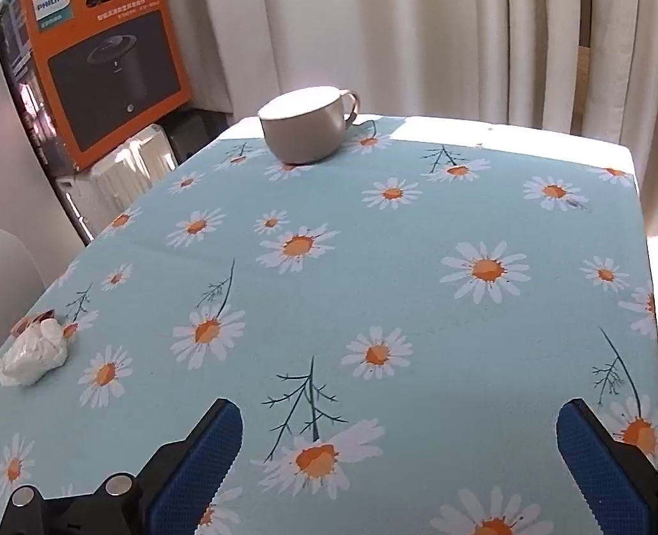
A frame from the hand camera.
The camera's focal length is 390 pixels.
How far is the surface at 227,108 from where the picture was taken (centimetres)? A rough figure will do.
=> 117
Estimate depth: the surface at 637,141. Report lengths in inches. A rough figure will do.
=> 22
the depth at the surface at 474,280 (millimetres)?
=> 261
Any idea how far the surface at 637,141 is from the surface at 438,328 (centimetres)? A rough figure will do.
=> 66
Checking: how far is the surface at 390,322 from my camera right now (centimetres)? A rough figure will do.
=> 25
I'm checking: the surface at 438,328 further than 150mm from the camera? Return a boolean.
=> True
